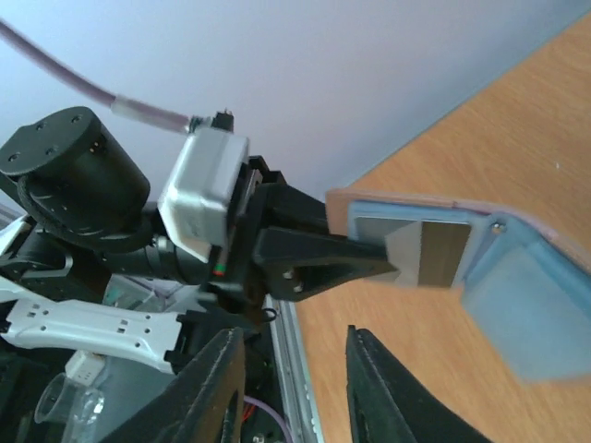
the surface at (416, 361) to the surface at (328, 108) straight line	416 mm.
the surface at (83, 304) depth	436 mm.
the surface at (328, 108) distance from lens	617 mm.
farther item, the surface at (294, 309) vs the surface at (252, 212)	The surface at (294, 309).
